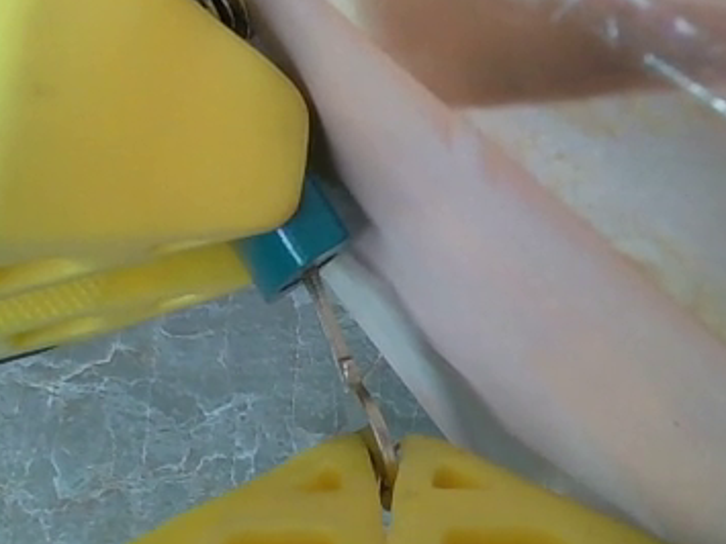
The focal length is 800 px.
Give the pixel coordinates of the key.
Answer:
(344, 360)

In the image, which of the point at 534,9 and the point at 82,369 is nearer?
the point at 534,9

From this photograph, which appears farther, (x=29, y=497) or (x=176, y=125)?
(x=29, y=497)

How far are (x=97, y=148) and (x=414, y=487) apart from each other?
44mm

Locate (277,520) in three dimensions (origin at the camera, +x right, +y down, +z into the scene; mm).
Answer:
(-8, 22, 76)

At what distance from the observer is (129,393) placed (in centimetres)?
22.8

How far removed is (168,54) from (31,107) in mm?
15

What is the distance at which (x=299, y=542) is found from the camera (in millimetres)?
76

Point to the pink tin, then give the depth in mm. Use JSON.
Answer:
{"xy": [690, 105], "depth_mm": 43}

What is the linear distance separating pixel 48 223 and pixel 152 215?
0.01 m

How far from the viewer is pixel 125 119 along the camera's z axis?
0.07m

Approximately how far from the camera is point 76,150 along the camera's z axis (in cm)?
6.6

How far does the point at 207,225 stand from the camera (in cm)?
7.7

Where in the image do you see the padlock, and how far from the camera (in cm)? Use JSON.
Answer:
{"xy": [295, 244], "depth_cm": 8.9}

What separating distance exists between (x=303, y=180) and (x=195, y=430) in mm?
141

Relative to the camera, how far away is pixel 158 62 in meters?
0.07

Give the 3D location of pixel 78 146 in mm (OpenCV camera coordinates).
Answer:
(-23, -10, 66)

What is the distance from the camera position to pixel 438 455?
8.8 cm

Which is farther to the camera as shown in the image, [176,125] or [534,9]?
[176,125]

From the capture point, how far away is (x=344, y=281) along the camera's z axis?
0.388 feet
